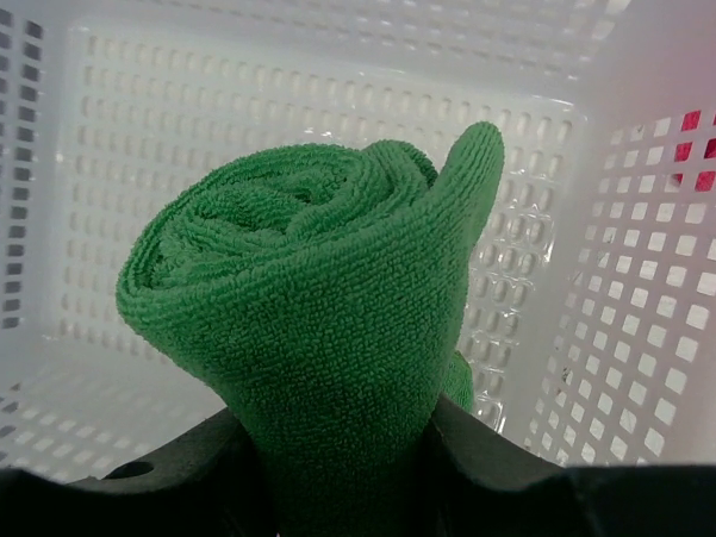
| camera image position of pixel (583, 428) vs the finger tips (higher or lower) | lower |
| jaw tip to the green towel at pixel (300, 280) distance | 8.5 centimetres |
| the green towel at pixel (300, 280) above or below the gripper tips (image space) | above |
